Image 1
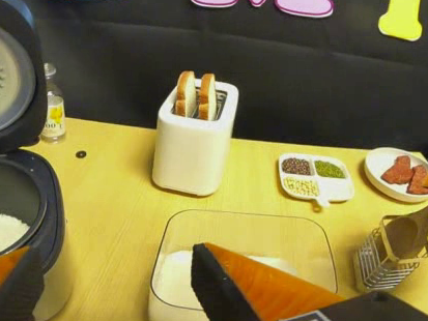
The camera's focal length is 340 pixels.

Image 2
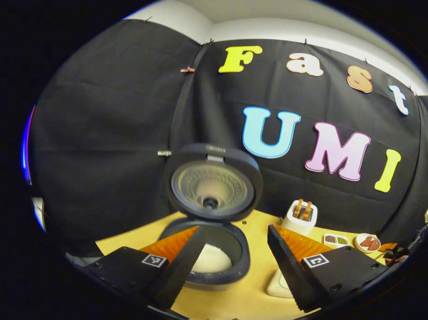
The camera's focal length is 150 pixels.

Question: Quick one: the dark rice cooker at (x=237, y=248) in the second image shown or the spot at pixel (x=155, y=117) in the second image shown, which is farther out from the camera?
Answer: spot at pixel (x=155, y=117) in the second image shown

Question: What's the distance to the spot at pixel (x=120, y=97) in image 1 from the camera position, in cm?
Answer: 77.7

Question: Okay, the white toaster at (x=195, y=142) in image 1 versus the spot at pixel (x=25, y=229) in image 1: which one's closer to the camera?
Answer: spot at pixel (x=25, y=229) in image 1

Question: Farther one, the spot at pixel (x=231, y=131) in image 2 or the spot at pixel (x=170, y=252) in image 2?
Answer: spot at pixel (x=231, y=131) in image 2

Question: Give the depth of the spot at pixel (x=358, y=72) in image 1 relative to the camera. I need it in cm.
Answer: 77.3

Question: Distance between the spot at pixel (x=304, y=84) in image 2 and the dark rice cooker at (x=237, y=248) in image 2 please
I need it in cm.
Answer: 93.1

